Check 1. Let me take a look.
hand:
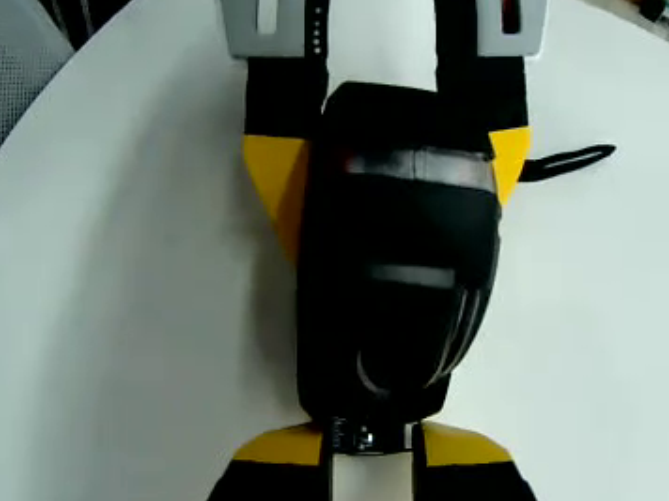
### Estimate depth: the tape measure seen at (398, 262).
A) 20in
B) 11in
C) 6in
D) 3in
D

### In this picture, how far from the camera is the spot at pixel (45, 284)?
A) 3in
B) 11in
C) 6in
C

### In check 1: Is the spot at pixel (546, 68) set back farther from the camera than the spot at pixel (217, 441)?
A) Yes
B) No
A

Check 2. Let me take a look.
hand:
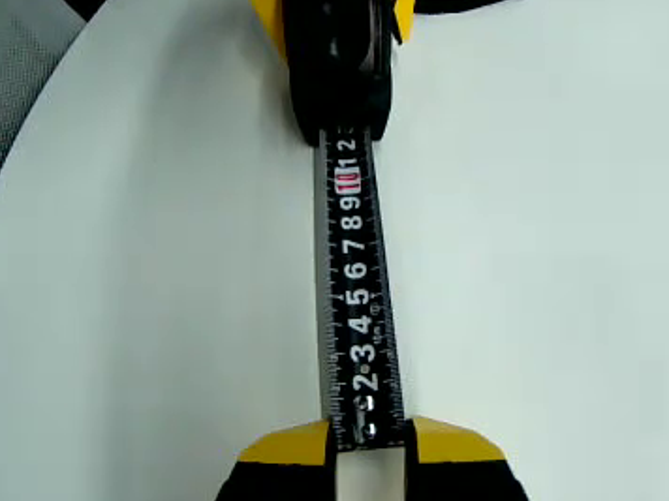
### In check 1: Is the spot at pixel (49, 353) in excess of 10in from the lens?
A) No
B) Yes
A

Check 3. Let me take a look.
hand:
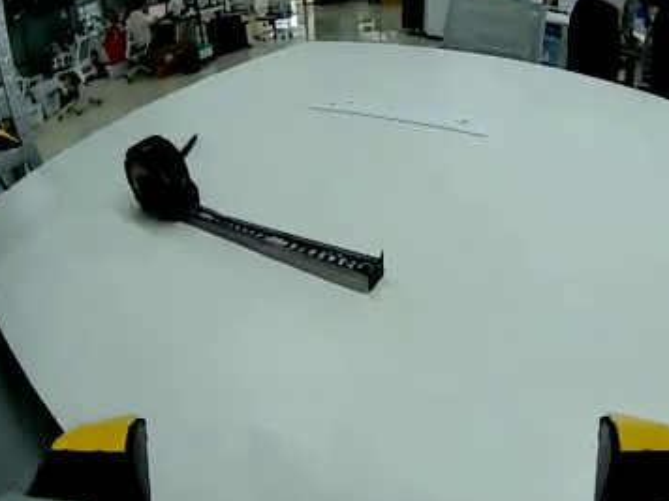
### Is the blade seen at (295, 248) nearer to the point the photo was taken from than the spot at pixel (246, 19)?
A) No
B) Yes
B

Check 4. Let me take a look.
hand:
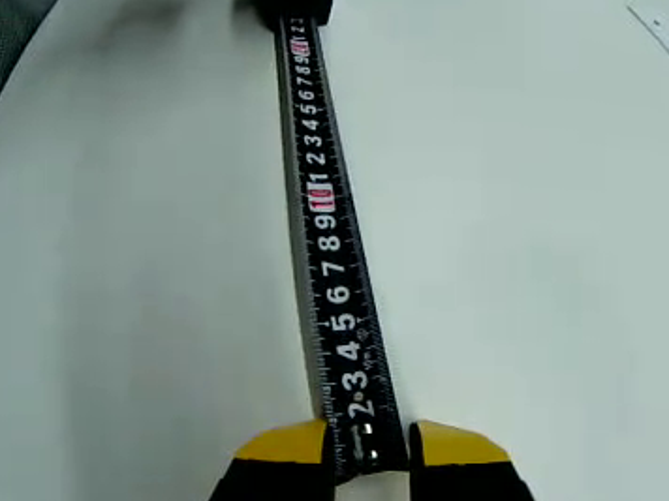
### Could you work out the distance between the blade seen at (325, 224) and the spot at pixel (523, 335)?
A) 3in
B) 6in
A

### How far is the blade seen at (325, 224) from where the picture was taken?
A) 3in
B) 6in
B

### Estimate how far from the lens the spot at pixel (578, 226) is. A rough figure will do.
6in

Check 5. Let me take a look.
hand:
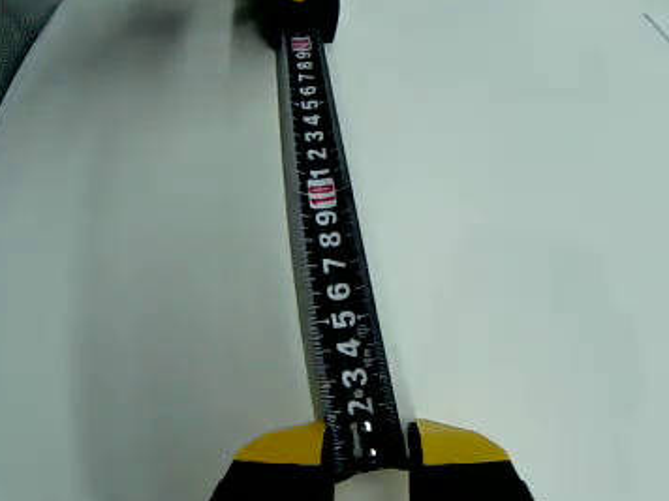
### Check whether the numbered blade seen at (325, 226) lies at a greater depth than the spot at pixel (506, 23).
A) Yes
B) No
B

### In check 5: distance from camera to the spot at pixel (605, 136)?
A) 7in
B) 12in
A

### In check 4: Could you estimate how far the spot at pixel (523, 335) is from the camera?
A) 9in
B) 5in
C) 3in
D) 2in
B

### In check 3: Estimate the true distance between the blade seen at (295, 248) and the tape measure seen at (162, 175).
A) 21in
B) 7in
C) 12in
B

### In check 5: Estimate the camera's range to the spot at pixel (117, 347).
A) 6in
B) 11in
A

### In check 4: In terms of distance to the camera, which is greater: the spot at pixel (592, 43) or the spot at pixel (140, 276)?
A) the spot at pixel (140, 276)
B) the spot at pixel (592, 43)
B

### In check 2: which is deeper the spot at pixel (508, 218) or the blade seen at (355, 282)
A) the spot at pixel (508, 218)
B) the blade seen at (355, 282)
A

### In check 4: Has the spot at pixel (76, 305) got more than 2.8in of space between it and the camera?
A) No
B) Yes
B

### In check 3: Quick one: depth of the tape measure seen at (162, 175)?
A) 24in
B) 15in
B

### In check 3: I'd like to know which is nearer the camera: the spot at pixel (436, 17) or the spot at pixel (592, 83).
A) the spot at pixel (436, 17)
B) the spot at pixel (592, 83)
B

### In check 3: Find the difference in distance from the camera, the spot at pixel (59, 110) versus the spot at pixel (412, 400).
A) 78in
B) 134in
B

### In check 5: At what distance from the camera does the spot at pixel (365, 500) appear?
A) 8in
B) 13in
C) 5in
C

